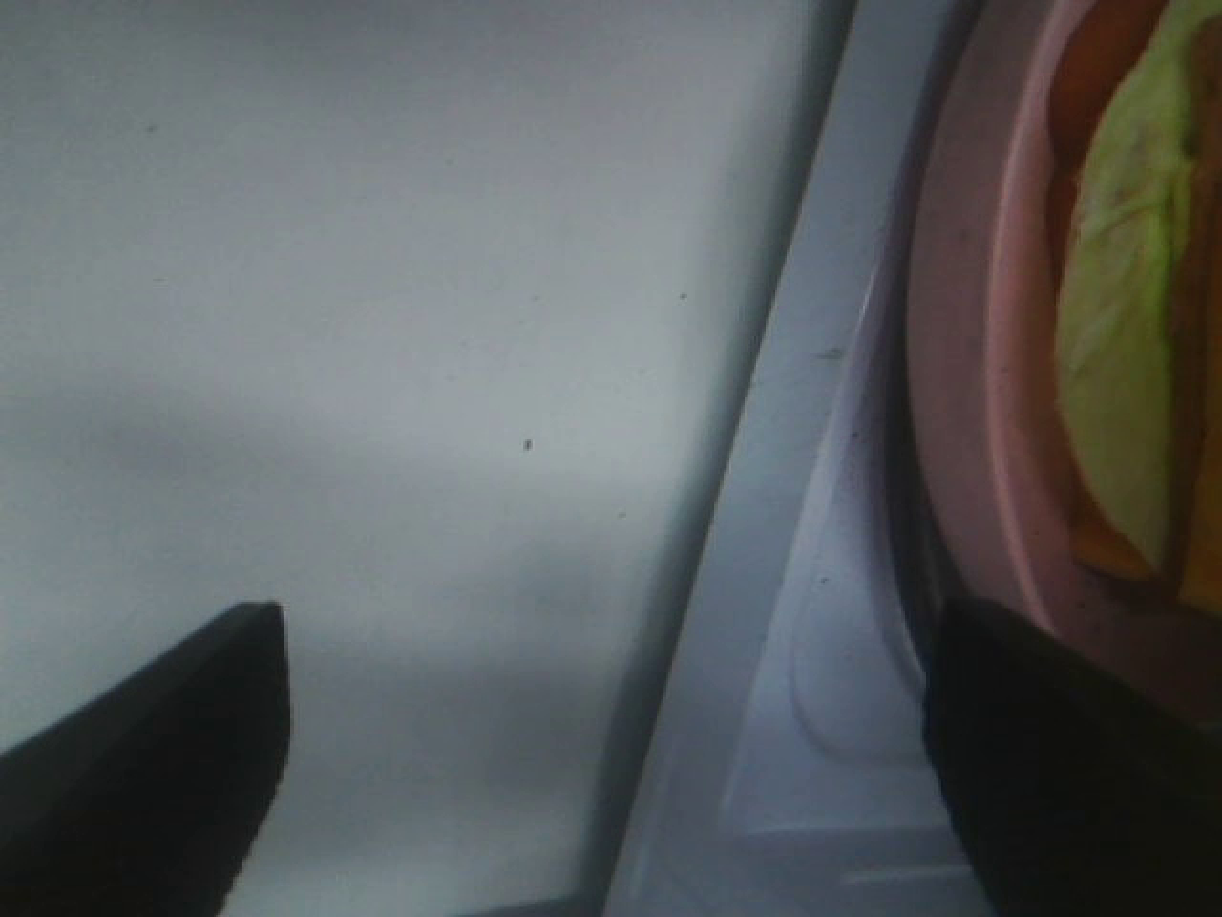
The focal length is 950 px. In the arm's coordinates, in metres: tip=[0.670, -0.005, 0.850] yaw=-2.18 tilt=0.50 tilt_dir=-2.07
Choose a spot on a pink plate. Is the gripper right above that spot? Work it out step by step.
Pink plate: pixel (990, 440)
Going straight down, the gripper lands at: (377, 439)
Offset right in the picture ≈ 0.102 m
Offset up in the picture ≈ 0.006 m
Picture right, in the arm's axes = (cos(yaw), sin(yaw)) = (cos(-2.18), sin(-2.18)) = (-0.572, -0.820)
Picture up, in the arm's axes = (-sin(yaw), cos(yaw)) = (0.820, -0.572)
Move = offset right · picture right + offset up · picture up = 0.102 · (-0.572, -0.820) + 0.006 · (0.820, -0.572) = (-0.053, -0.087) m
Goal = tip + move = (0.670, -0.005) + (-0.053, -0.087) = (0.617, -0.092) m
Length of the move = √((-0.053)² + (-0.087)²) = 0.102 m
Lined up (within 0.02 m)? 0.102 ≥ 0.02, so no
